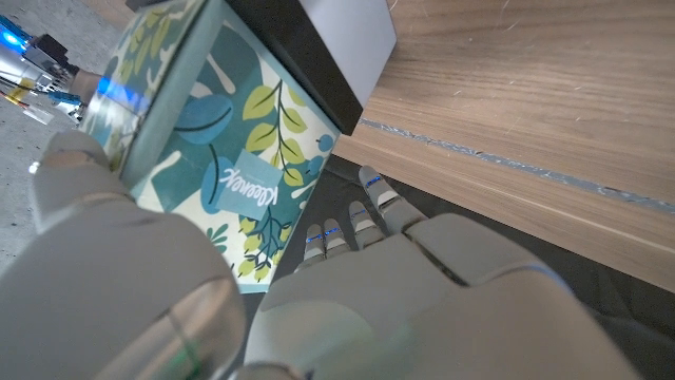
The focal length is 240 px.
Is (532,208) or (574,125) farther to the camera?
(532,208)

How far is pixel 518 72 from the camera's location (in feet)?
0.53

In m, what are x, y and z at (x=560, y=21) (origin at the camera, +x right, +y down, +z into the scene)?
(0.119, -0.084, 0.124)

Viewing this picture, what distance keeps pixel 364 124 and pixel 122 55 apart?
0.980 feet

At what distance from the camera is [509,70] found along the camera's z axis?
164 mm

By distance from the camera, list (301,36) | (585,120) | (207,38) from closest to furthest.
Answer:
(207,38) < (301,36) < (585,120)

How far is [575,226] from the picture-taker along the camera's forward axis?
1.065 ft

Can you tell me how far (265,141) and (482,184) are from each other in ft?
1.12

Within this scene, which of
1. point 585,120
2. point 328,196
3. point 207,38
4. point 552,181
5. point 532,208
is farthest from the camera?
point 328,196

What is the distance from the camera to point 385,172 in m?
0.60

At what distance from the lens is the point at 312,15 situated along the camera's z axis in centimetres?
12.3

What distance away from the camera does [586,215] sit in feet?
0.93

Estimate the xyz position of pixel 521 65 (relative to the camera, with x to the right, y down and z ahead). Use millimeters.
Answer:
(125, -79, 156)

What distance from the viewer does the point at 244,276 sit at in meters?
0.15

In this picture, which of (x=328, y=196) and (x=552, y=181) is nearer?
(x=552, y=181)

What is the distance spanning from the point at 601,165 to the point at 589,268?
0.34m

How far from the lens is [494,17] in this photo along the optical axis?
13.9 centimetres

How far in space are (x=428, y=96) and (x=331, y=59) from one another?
135 millimetres

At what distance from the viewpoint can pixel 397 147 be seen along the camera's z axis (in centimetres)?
39.6

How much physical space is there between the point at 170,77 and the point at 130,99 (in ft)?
0.12

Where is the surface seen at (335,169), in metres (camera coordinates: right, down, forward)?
(0.011, -0.072, 0.709)

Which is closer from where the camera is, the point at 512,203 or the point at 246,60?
the point at 246,60

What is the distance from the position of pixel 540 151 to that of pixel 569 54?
0.366 ft
